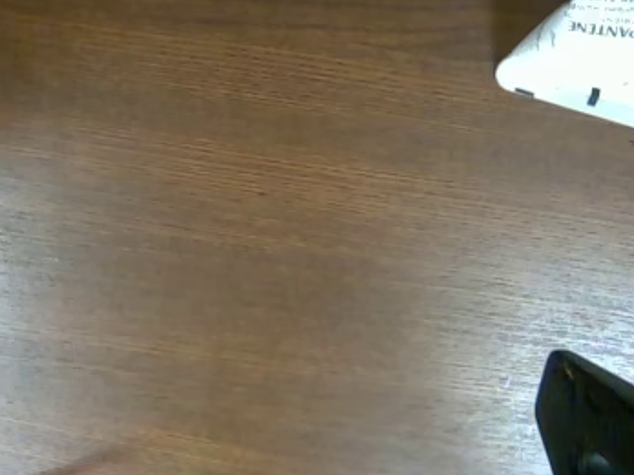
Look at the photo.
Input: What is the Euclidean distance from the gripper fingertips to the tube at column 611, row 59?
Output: 18.4 cm
